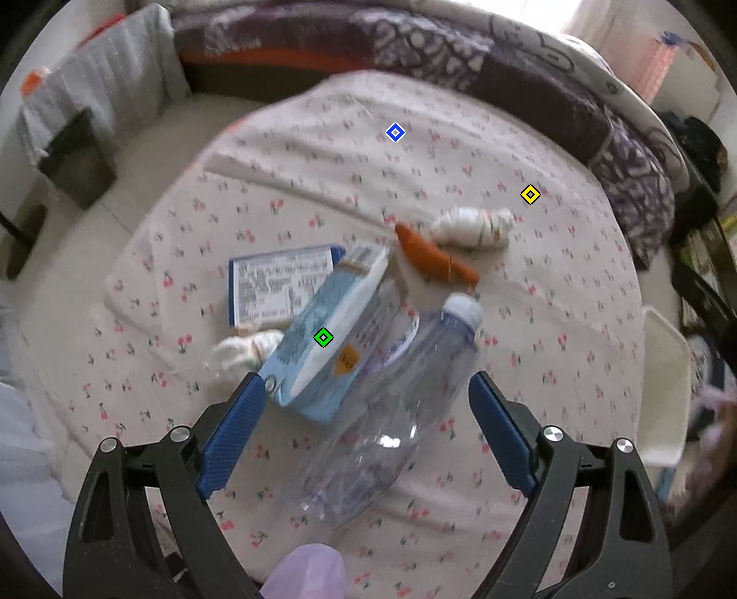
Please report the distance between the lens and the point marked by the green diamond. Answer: The depth is 15.8 cm.
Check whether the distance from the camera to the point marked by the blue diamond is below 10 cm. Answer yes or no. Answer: No
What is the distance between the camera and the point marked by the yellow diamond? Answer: Roughly 28.9 cm from the viewpoint.
